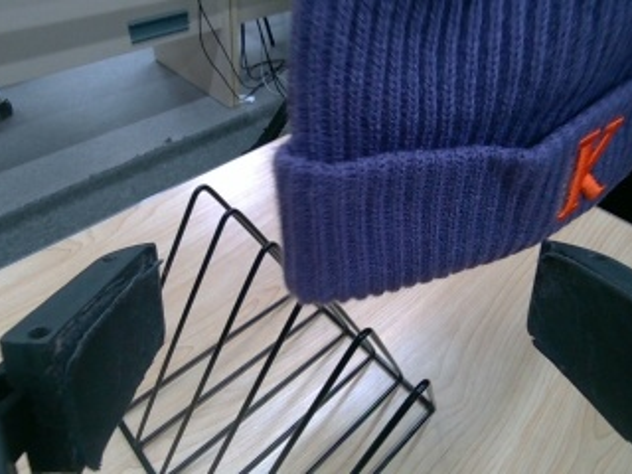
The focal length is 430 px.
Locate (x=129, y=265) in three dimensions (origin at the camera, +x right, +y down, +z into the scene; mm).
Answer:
(-35, 5, 79)

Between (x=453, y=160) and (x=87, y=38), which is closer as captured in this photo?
(x=453, y=160)

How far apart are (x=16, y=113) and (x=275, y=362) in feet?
5.528

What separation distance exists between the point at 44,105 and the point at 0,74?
546 mm

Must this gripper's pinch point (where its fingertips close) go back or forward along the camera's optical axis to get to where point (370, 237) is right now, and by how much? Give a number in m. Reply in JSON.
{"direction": "forward", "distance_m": 0.029}

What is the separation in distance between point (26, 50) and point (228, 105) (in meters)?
0.737

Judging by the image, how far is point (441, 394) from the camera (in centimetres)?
35.6

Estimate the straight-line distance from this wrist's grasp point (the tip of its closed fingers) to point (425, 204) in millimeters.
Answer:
45

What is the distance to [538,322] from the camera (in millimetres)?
92

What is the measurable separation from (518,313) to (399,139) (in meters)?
0.351

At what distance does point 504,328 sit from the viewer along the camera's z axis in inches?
16.06

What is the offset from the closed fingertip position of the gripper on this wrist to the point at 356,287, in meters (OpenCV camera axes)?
(0.008, 0.010, 0.035)

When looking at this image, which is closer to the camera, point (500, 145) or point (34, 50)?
point (500, 145)

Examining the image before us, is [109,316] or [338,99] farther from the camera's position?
[338,99]

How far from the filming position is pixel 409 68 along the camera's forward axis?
12.6cm

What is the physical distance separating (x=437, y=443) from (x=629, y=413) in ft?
0.949

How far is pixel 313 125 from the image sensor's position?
0.432ft

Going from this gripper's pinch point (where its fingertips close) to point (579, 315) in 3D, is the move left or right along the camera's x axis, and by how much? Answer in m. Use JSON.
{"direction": "right", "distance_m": 0.043}

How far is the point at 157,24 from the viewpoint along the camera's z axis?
1.321 m

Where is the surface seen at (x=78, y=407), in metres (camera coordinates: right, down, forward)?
(-0.036, 0.026, 0.063)

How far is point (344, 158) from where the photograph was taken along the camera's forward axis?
13.4cm

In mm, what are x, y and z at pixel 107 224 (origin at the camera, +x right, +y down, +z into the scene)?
(-221, -14, 446)

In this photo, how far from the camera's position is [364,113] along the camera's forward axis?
0.424 ft

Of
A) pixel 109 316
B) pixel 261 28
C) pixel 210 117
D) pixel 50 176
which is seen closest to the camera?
pixel 109 316

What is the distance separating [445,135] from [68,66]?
137.7 cm

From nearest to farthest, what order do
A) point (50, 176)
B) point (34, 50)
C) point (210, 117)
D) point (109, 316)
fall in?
point (109, 316), point (34, 50), point (50, 176), point (210, 117)

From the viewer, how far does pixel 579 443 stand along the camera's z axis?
34.0 cm
